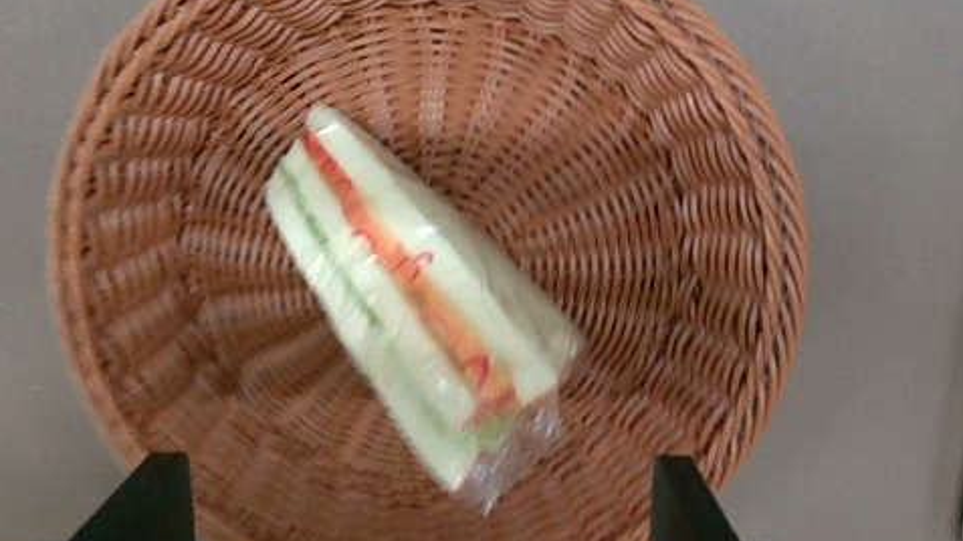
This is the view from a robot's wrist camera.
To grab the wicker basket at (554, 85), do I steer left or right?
Right.
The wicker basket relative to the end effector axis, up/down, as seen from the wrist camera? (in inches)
Up 3.1 inches.
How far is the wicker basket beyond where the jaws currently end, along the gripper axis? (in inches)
6.9 inches.
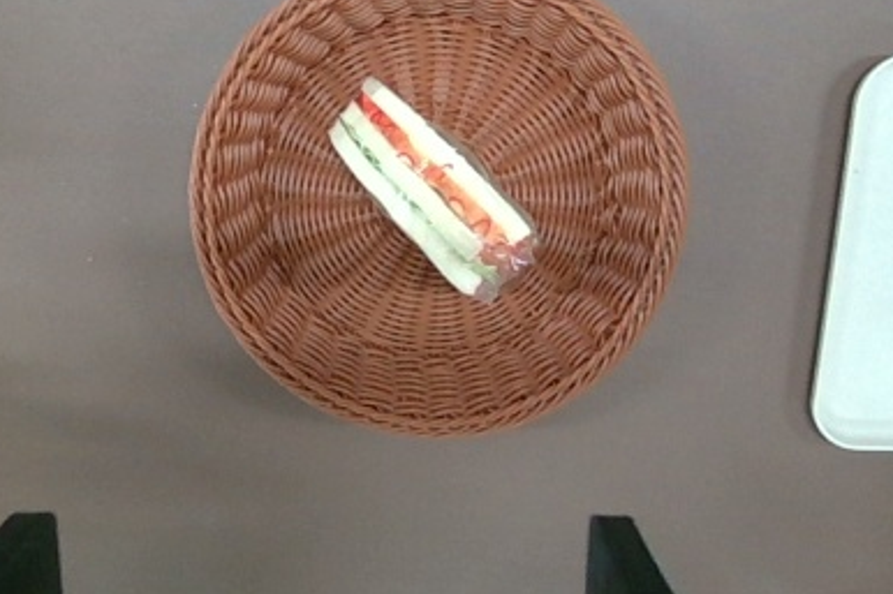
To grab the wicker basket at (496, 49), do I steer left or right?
Right.
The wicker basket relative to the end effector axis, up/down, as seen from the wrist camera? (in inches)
Up 4.1 inches.
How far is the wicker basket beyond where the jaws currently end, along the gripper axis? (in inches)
16.2 inches.
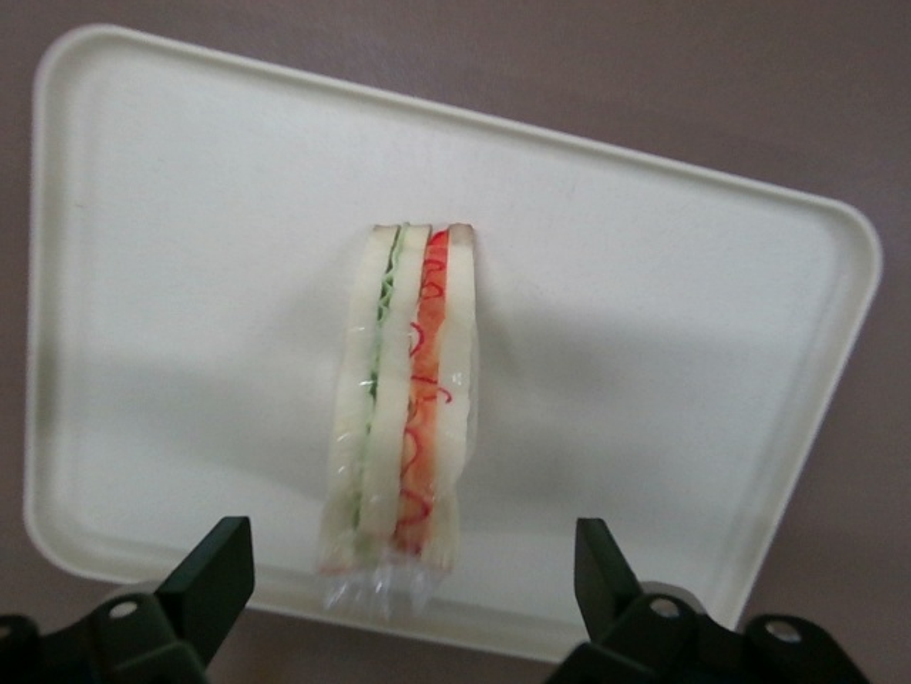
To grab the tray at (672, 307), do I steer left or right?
Right.
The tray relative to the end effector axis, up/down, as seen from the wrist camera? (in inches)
Up 2.1 inches.
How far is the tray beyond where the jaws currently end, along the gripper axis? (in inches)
4.6 inches.
